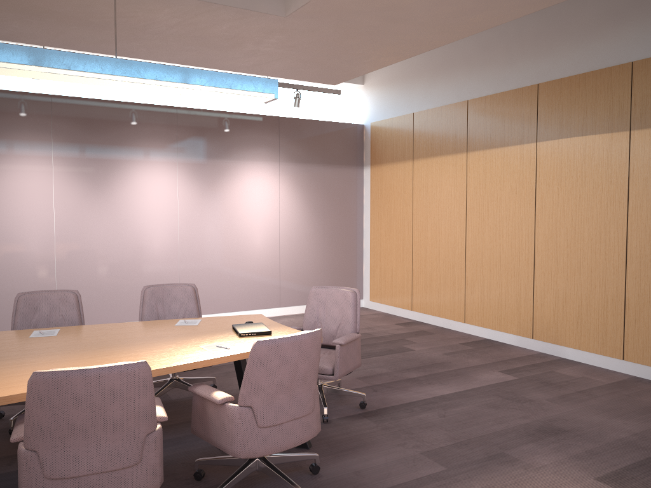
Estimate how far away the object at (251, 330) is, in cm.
401.1
